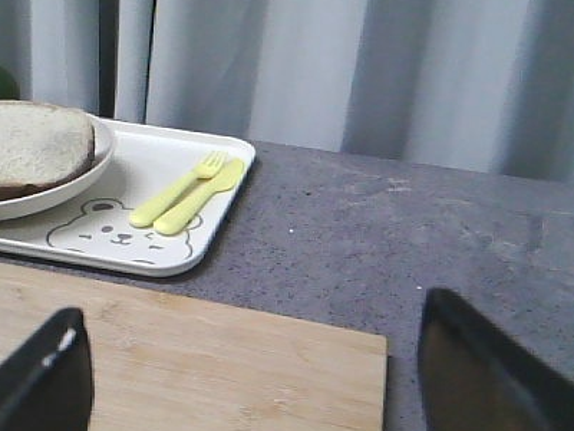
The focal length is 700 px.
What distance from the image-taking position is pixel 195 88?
0.779m

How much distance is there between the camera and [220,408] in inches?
15.03

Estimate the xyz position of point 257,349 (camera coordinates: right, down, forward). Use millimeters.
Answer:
(-18, 79, 426)

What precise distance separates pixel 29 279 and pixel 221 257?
14.5 cm

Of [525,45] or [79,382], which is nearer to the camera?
[79,382]

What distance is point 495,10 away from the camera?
0.705 meters

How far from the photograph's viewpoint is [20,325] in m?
0.425

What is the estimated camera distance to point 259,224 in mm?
601

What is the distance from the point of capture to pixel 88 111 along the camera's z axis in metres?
0.800

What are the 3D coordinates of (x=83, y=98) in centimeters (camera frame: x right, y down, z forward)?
(-23.2, -13.3, 78.8)

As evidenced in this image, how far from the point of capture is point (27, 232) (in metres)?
0.544

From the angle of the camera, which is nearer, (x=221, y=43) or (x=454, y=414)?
(x=454, y=414)

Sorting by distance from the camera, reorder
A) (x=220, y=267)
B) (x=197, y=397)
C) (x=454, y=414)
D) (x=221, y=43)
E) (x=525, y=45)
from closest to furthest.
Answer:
(x=454, y=414) < (x=197, y=397) < (x=220, y=267) < (x=525, y=45) < (x=221, y=43)

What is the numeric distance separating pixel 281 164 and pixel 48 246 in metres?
0.279

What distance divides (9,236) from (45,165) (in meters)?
0.062

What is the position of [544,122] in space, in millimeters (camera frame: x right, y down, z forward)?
(273, -99, 767)

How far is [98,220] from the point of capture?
0.573 m

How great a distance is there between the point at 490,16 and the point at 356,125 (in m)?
0.173

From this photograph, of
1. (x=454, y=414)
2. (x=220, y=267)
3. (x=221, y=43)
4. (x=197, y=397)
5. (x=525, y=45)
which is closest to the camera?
(x=454, y=414)

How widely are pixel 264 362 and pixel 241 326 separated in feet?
0.112

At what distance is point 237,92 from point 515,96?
0.299 metres

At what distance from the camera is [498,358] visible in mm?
93
